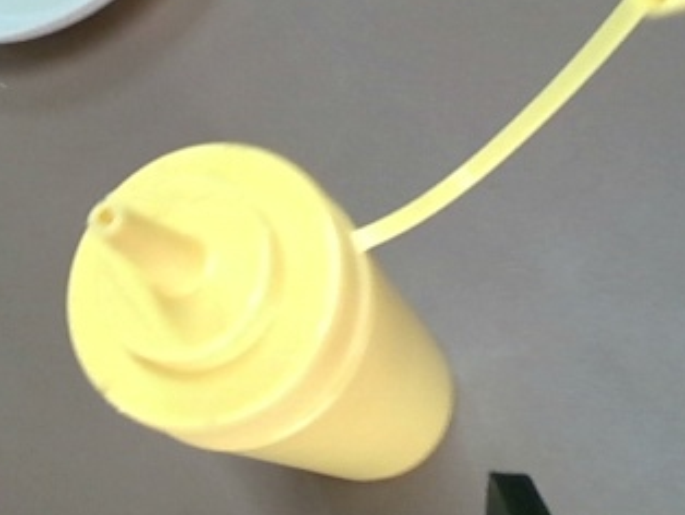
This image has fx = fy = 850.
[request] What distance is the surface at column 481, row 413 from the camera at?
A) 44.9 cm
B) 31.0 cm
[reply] B
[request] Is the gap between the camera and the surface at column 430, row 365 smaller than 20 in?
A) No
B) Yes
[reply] B
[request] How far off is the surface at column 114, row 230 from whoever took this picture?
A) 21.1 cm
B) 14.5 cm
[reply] B
